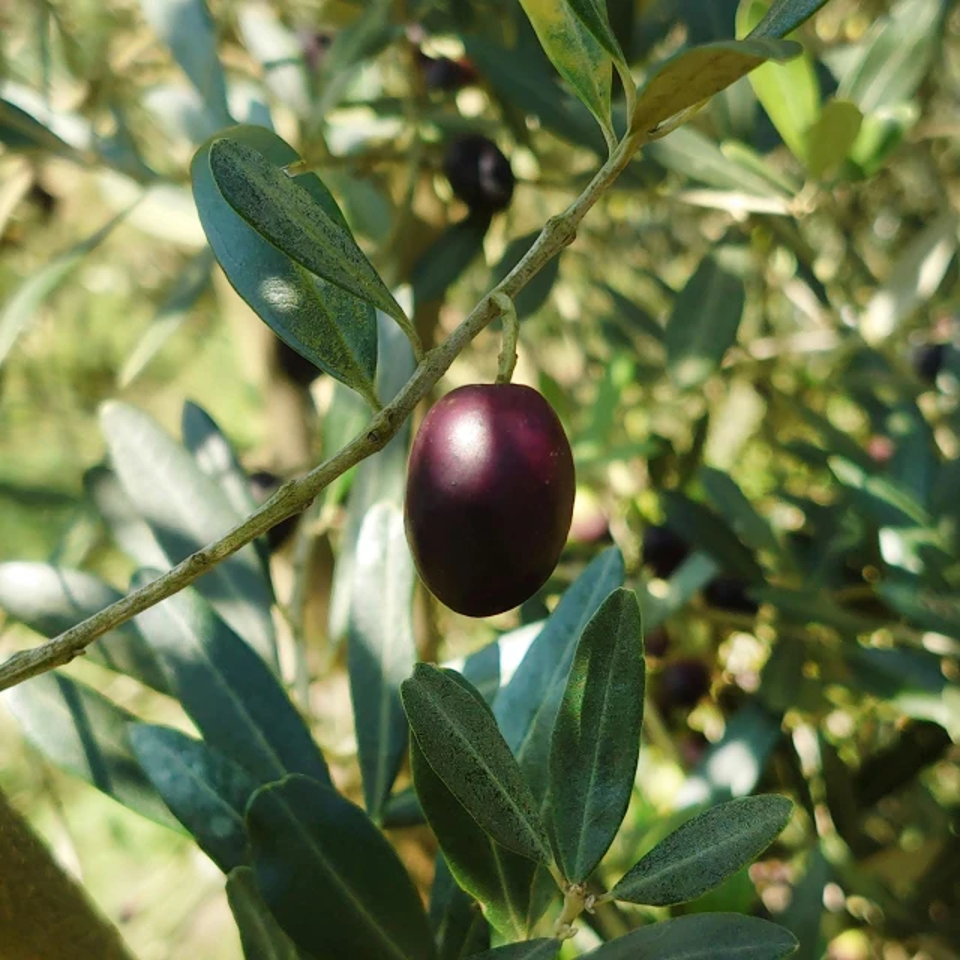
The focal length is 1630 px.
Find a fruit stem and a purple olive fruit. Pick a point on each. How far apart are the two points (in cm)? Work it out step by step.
Fruit stem: pixel (507, 336), depth: about 15.0 cm
Purple olive fruit: pixel (489, 498), depth: about 14.9 cm
Difference across the image: about 1.5 cm
Depth difference = 15.0 - 14.9 = 0.1 cm
Total distance = sqrt(difference across the image^2 + depth difference^2) = sqrt(1.5^2 + 0.1^2) = 1.5 cm
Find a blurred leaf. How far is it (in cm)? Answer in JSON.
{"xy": [372, 473], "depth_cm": 22.9}
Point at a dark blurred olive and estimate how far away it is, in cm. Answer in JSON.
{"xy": [261, 497], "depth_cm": 29.1}
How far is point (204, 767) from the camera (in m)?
0.177
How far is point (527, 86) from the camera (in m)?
0.251
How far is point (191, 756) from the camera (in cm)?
17.7
